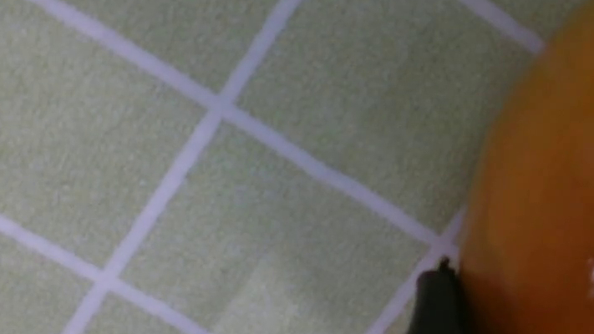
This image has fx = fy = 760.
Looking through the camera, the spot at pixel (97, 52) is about 13.2 cm away.
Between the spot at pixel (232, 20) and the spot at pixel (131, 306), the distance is 5.8 cm.
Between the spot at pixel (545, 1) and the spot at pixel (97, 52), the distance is 7.7 cm.
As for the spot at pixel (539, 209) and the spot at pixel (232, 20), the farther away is the spot at pixel (232, 20).
